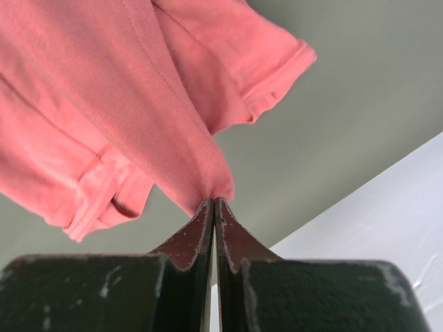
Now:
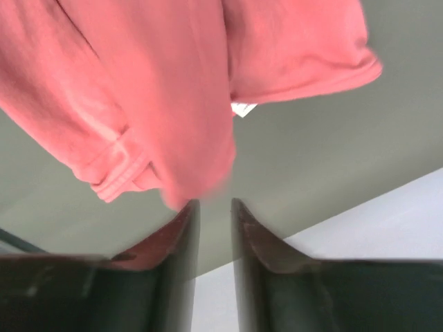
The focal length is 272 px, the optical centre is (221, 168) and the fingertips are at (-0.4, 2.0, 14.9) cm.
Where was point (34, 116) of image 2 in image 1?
[4, 177]
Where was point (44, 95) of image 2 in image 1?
[12, 158]
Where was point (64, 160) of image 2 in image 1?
[34, 210]
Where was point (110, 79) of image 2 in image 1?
[64, 139]
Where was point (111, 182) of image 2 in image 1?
[77, 224]
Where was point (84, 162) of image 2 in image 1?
[52, 210]
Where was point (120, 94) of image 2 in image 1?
[72, 149]
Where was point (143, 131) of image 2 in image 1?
[98, 174]
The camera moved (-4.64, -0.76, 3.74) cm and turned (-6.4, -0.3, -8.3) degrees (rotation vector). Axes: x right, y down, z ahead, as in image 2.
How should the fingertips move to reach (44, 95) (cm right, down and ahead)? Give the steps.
Match in image 1: (12, 158)
Lens distortion: small, but the parallax is too slight for a reliable depth
Depth by eye ≈ 16.9 cm
Right of the camera = (x − centre x) × depth / focal length = (44 − 221) × 16.9 / 272 = -11.0 cm
Down from the camera = (y − centre y) × depth / focal length = (95 − 168) × 16.9 / 272 = -4.5 cm
Offset = (right, down, depth) − fingertips = (-11.0, -4.5, 16.9) − (-0.4, 2.0, 14.9) = (-10.6, -6.5, 2.0) cm
Is that point where the fingertips would close? no
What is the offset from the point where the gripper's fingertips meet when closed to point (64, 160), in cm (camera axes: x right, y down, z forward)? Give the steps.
Match in image 1: (34, 210)
Lens distortion: small
With the camera's turn undone = (34, 210) rotated by (6.4, 0.3, 8.3) degrees = (35, 152)
Shift in x = 35 − 64 = -29 px
Pixels from centre = 35 − 221 = -186 px
Depth = (focal length × move right − pixels from centre × move ahead) / shift = (272 × (-4.64) − (-186) × 3.74) / (-29) = (-1262.08 − (-695.64)) / (-29) = -566.44 / (-29) = 19.5 cm
Right of the camera ≈ -11.5 cm
Down from the camera ≈ -0.5 cm
Offset = (right, down, depth) − fingertips = (-11.5, -0.5, 19.5) − (-0.4, 2.0, 14.9) = (-11.1, -2.5, 4.6) cm
Is that point where the fingertips would close? no
